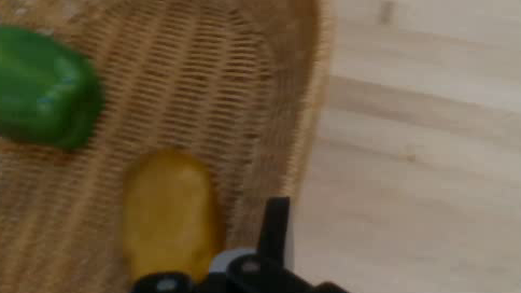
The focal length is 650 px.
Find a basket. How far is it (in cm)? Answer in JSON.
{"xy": [291, 37], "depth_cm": 44.1}
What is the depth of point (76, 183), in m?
0.429
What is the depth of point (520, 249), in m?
0.381
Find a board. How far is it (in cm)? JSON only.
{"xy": [486, 167], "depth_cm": 40.7}
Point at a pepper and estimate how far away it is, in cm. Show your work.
Pixel: (33, 103)
Edges: (16, 142), (49, 36)
Size in pixels = √((49 − 16)² + (142 − 36)²) = 111 px
Actual size ≈ 6.9 cm
Depth = focal length × actual size / size in pixels = 650 × 6.9 / 111 = 40.4 cm
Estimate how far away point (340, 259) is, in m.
0.391
